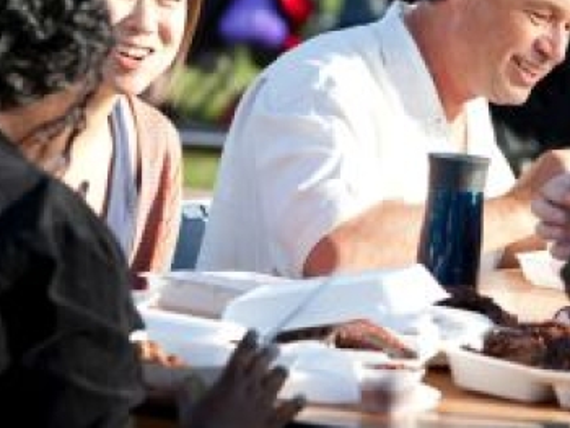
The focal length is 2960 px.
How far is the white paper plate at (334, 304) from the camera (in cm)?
387.5
